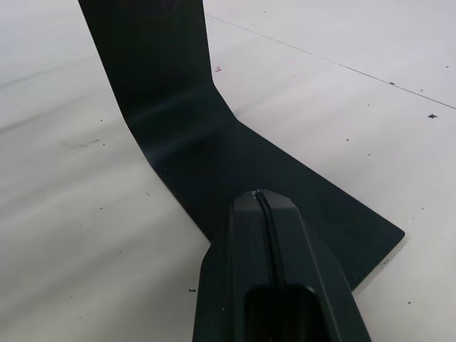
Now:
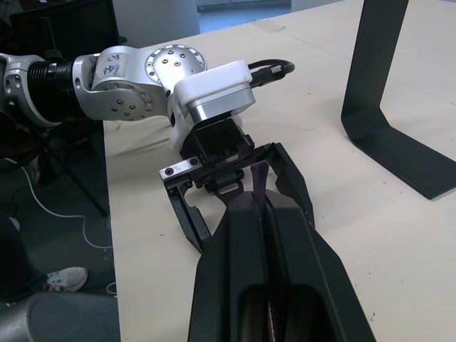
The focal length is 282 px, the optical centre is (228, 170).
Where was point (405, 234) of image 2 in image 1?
out of view
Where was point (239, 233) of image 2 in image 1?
on the gripper
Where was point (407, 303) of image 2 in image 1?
out of view
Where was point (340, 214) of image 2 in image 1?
out of view
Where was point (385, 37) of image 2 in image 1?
out of view
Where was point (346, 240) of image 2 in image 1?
out of view
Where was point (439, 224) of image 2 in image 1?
out of view
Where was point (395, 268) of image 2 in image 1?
out of view
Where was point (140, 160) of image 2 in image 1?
out of view
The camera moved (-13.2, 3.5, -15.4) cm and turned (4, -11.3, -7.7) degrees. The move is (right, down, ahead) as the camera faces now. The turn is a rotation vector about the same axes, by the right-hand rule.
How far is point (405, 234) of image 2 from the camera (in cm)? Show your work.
Match in image 1: out of view, so can't triangulate
Estimated depth ≈ 20.1 cm
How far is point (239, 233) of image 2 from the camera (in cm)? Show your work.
Match in image 1: it moves with the camera, so can't triangulate
Estimated depth ≈ 6.8 cm
